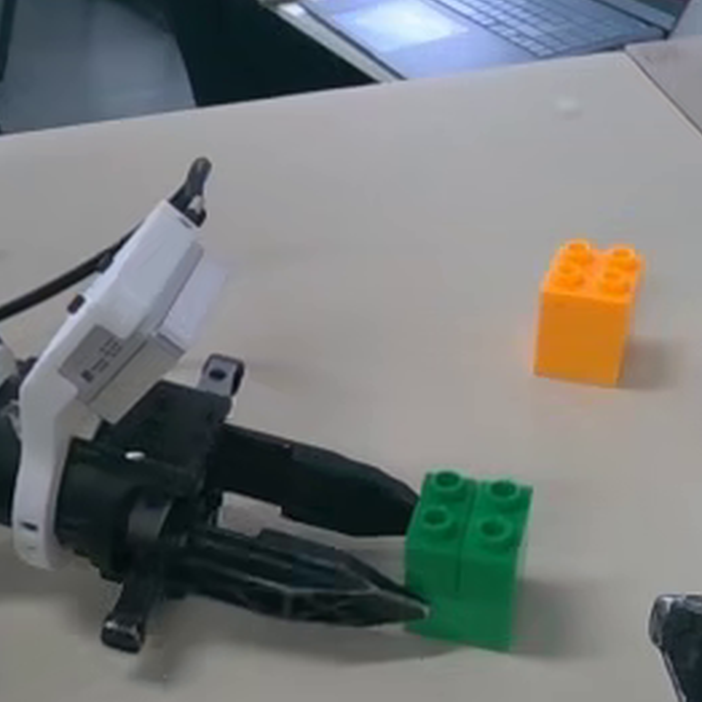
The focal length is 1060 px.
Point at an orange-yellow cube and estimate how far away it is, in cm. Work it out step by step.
Location: (590, 285)
Edges: (572, 379), (598, 250)
Apparent span = √((598 − 572)² + (379 − 250)²) = 132 px
Actual span ≈ 5.0 cm
Distance = focal length × actual span ÷ apparent span = 1060 × 5.0 ÷ 132 = 40.2 cm
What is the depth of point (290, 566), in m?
0.303
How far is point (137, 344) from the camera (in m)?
0.280
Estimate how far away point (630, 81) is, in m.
0.581
